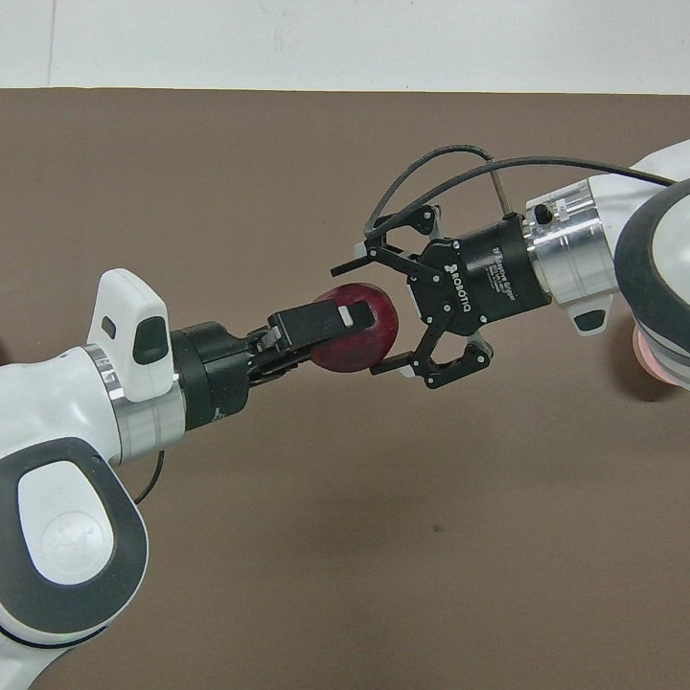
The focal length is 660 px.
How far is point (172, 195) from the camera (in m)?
0.907
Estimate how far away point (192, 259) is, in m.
0.896
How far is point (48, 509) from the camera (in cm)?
37.4
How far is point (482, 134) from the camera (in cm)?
92.8
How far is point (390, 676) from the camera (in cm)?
82.4
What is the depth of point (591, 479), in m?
0.857
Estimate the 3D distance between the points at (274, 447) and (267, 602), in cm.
19.5
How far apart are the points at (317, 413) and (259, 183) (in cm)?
32.9
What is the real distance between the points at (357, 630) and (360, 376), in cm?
32.1
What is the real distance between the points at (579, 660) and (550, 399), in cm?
33.0
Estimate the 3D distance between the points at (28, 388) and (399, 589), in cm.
59.1
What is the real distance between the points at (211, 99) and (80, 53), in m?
0.201
